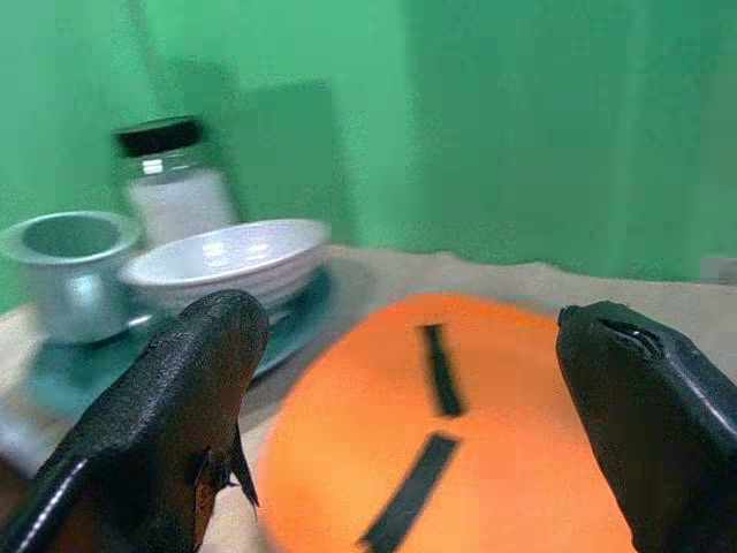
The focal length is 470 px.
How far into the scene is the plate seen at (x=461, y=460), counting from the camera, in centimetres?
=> 23.2
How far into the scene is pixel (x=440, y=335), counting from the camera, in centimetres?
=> 31.3
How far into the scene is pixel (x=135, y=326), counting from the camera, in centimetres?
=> 31.6
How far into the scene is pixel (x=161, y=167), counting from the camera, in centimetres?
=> 42.5
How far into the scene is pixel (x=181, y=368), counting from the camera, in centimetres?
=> 6.7
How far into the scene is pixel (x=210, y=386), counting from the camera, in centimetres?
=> 7.2
